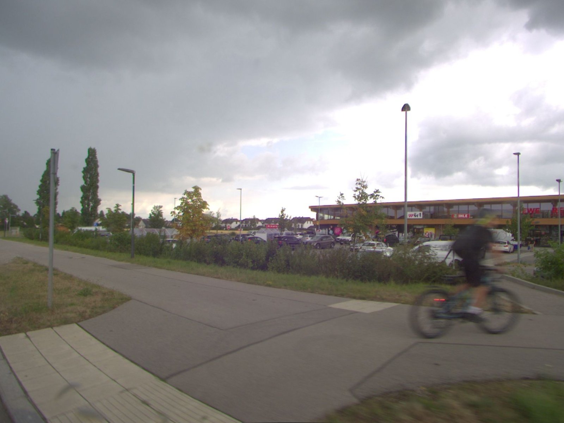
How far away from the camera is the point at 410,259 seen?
34.9ft

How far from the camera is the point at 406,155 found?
16.5 m

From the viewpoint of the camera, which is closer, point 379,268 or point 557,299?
point 557,299

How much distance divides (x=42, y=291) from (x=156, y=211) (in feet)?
252

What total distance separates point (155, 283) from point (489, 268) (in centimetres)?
742

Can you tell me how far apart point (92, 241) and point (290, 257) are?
23.7 metres

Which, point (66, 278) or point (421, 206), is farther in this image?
point (421, 206)

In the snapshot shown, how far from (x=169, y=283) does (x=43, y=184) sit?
71068mm

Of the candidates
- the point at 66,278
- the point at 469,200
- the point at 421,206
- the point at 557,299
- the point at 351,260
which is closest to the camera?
the point at 557,299

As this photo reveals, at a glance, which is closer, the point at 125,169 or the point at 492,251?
the point at 492,251

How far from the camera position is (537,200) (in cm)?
5857

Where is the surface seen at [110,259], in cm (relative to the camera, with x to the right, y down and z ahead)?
(-812, 218, 1651)

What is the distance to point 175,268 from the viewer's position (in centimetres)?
1229

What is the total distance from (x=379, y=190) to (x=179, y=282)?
360 inches

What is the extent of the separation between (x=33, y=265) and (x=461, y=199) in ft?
226

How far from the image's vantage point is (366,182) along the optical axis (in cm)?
1463

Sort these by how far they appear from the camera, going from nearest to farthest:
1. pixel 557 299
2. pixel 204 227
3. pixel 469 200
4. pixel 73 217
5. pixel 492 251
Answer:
pixel 492 251 → pixel 557 299 → pixel 204 227 → pixel 73 217 → pixel 469 200

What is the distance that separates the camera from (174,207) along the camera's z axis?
23399 mm

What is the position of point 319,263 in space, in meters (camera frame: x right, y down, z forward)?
(1.51, 2.02, 13.83)

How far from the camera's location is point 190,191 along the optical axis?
77.6 ft

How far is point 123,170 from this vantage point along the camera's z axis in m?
16.0

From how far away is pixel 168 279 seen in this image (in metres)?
9.74

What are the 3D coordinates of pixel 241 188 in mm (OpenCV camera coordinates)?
(-6040, -3279, 52324)
